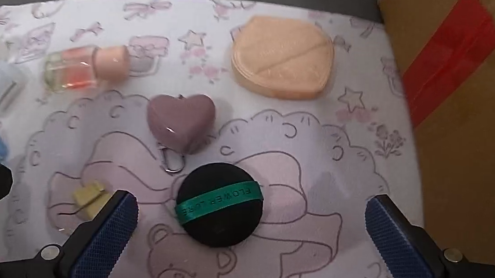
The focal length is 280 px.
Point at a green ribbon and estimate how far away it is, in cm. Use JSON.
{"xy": [243, 191], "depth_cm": 12.3}
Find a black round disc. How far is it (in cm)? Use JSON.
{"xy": [223, 228], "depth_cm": 11.6}
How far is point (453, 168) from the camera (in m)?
0.114
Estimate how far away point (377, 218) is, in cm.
9.8
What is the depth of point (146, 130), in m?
0.148
